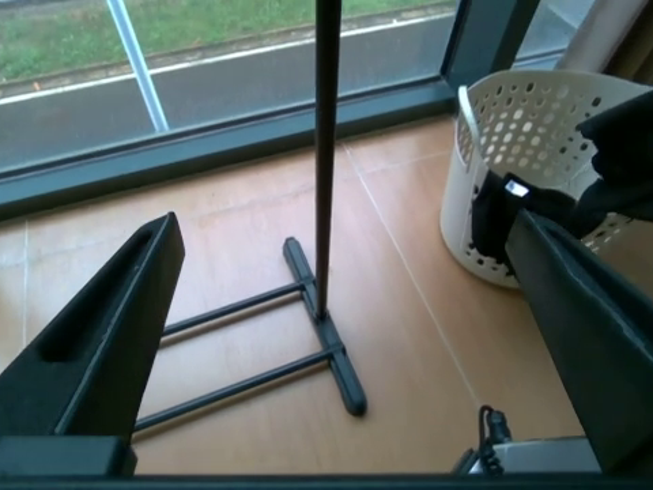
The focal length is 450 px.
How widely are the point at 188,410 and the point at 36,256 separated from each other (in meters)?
0.547

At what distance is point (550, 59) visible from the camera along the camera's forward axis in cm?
135.5

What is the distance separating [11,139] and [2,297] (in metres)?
0.358

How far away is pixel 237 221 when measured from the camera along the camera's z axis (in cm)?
109.5

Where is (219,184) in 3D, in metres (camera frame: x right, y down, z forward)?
(-0.279, -0.159, 1.159)

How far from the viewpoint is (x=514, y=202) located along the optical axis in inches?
28.81

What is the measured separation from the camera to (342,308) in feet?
3.191

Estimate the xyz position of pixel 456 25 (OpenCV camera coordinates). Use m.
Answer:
(0.344, -0.582, 1.180)

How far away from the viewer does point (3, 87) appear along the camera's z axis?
883 millimetres

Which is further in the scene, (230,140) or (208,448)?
(230,140)

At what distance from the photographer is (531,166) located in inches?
42.56

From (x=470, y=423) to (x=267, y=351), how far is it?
0.415 meters

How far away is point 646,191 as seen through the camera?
65.3 centimetres

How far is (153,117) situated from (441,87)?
0.815m

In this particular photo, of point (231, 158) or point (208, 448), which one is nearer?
point (208, 448)

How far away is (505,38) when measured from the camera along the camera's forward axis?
105.7cm

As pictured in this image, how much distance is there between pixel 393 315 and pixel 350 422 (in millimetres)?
244

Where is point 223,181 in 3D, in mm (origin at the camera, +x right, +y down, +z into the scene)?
(-269, -167, 1165)

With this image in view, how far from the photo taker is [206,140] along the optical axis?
117.6 centimetres

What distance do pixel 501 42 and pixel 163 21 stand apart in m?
0.779
